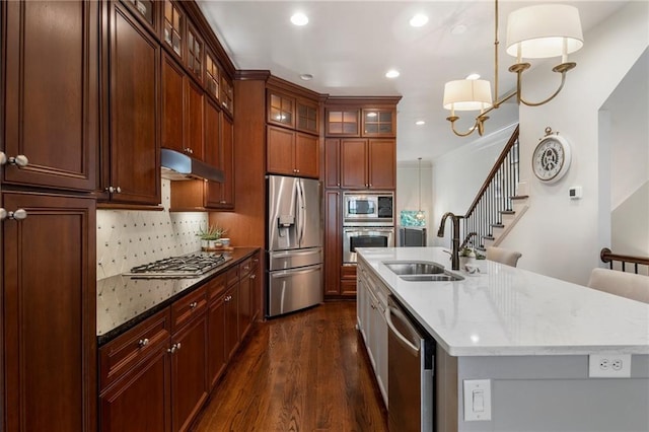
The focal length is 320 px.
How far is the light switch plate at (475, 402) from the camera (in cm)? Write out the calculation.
Edges: (477, 379), (477, 421)
Actual size ≈ 13.0 cm
Size in pixels = 421 - 379 = 42 px
Distance from the camera = focal length · actual size / size in pixels = 320 · 13.0 / 42 = 99.0 cm
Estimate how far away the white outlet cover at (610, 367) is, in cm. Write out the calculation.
Edges: (588, 365), (631, 365)
Actual size ≈ 13.3 cm
Size in pixels = 631 - 588 = 43 px
Distance from the camera = focal length · actual size / size in pixels = 320 · 13.3 / 43 = 99.0 cm
